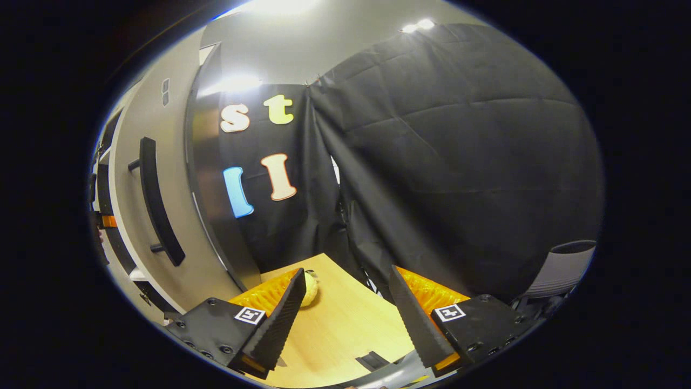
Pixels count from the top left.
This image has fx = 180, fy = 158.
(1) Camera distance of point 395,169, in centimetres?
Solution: Around 69.2 cm
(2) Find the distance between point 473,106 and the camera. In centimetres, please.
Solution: Around 36.6 cm
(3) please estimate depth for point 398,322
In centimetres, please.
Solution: Around 34.9 cm
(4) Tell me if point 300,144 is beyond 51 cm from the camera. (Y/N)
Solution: Y
